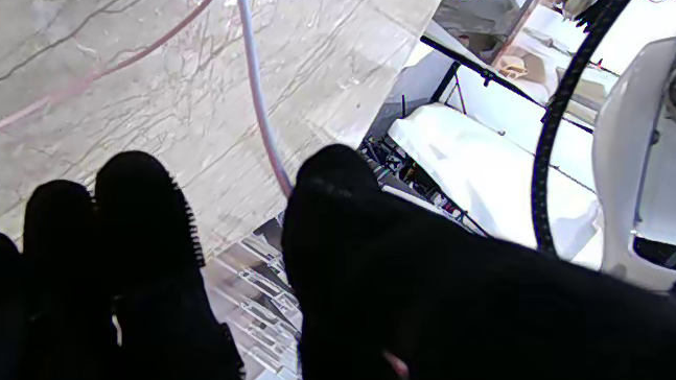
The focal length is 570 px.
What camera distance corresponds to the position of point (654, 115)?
210 millimetres

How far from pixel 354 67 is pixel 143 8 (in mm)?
424

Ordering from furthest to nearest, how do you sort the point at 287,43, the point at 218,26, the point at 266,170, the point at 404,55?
the point at 404,55
the point at 266,170
the point at 287,43
the point at 218,26

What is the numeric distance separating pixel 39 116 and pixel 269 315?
558mm

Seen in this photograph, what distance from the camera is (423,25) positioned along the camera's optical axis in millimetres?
875

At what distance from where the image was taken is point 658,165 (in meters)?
0.21

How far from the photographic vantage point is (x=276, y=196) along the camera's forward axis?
2.472 ft

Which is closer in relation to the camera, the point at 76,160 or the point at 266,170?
the point at 76,160

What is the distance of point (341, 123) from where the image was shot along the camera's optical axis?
807 mm

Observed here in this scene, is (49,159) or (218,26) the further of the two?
(218,26)

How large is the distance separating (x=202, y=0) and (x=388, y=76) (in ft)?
1.83

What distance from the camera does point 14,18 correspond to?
23.4 centimetres

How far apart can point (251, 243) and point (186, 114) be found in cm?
49.1

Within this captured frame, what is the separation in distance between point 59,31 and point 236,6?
156 millimetres

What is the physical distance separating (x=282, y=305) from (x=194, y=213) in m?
0.33

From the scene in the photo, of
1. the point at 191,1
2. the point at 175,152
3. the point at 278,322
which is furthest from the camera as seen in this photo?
the point at 278,322

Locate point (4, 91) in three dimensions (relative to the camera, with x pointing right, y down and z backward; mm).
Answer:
(-160, -49, -252)

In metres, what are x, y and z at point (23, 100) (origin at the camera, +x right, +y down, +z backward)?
(-0.158, -0.046, -0.266)

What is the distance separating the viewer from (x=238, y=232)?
70.0cm

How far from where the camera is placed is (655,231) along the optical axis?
0.22 metres

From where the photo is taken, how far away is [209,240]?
625 millimetres

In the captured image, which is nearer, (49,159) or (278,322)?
(49,159)

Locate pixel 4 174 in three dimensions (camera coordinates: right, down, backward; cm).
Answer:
(-18.1, -0.9, -28.2)
